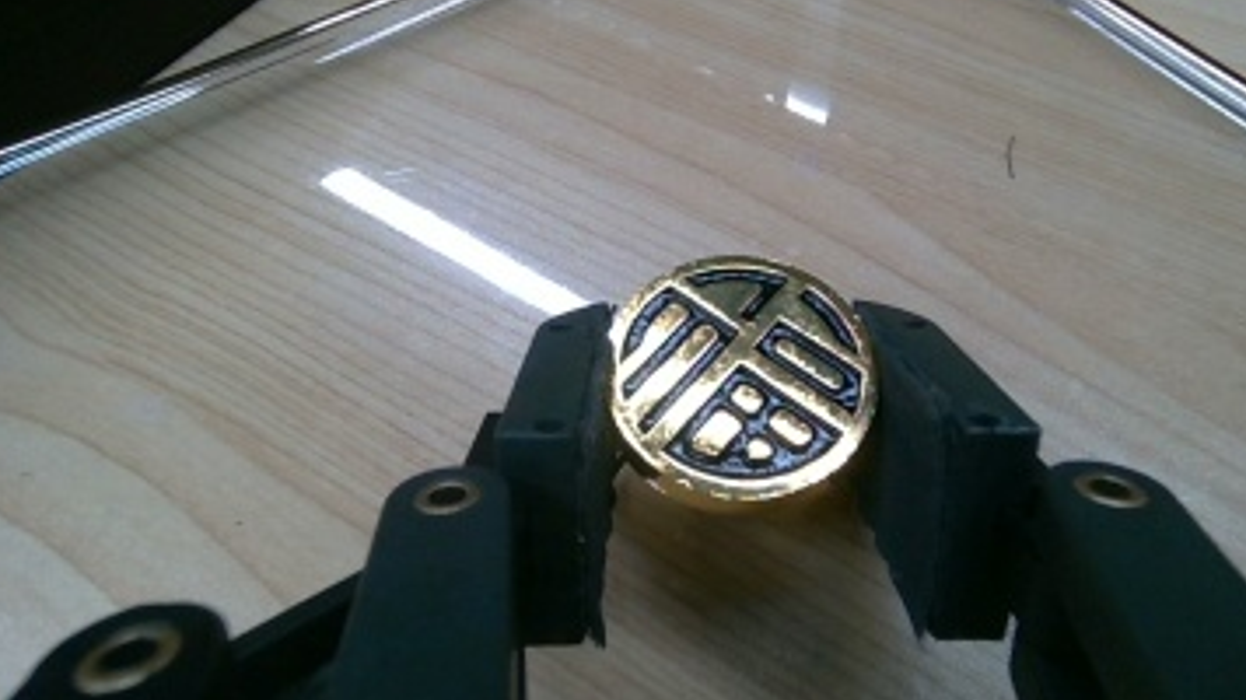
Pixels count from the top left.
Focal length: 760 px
1. For the lid at pixel <1009, 134> and the round gold-and-black knob at pixel <740, 376>, whose distance to the camera is larger? Reply in plain English.
Out of the lid at pixel <1009, 134> and the round gold-and-black knob at pixel <740, 376>, the one further from the camera is the lid.
2. need width of the round gold-and-black knob at pixel <740, 376>
Measure in millimeters. Reply in plain English.
The real width of the round gold-and-black knob at pixel <740, 376> is roughly 26 mm.
